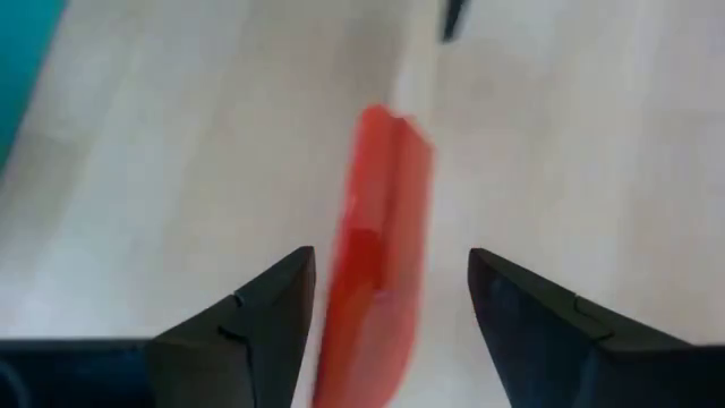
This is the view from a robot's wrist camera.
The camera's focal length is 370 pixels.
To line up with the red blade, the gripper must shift left.
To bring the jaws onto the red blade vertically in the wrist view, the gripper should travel 13 millimeters down.
